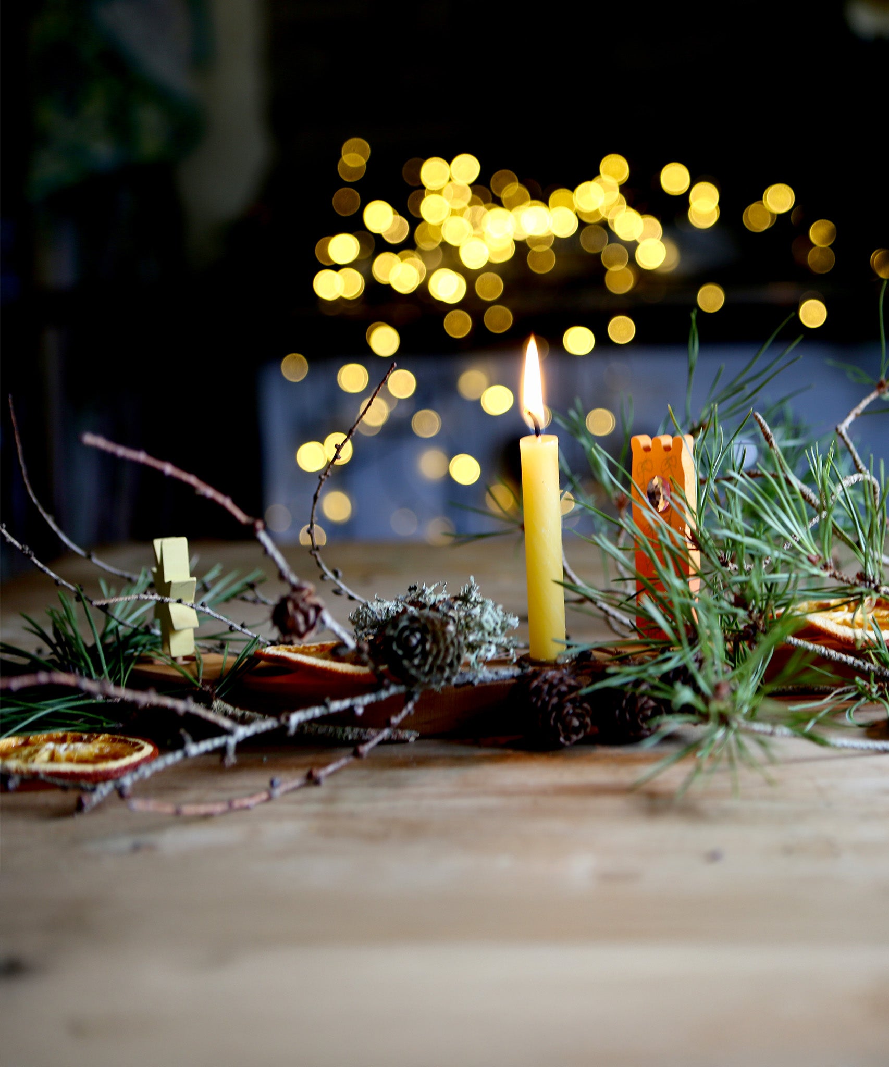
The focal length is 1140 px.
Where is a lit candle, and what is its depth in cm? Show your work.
Position in the image: (541, 521)
Edges: (531, 335), (551, 661)
Size in the image = √((551 - 531)² + (661 - 335)²) = 327 px
Physical size ≈ 10.5 cm
Distance = focal length · physical size / size in the image = 1140 · 10.5 / 327 = 36.6 cm
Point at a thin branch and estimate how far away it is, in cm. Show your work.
Position in the image: (235, 740)
Edges: (81, 797), (402, 685)
Size in the image = √((402 - 81)² + (797 - 685)²) = 340 px
Physical size ≈ 9.5 cm
Distance = focal length · physical size / size in the image = 1140 · 9.5 / 340 = 31.9 cm
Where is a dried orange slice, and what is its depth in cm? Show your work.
Position in the image: (844, 622)
Edges: (794, 613), (888, 621)
Size in the image = √((888 - 794)² + (621 - 613)²) = 94 px
Physical size ≈ 3.1 cm
Distance = focal length · physical size / size in the image = 1140 · 3.1 / 94 = 37.6 cm
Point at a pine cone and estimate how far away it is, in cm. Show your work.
Position in the image: (421, 647)
Edges: (382, 631), (461, 662)
Size in the image = √((461 - 382)² + (662 - 631)²) = 85 px
Physical size ≈ 2.5 cm
Distance = focal length · physical size / size in the image = 1140 · 2.5 / 85 = 33.5 cm
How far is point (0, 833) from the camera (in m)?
0.312
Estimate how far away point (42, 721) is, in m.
0.368
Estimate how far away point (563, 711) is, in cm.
34.9
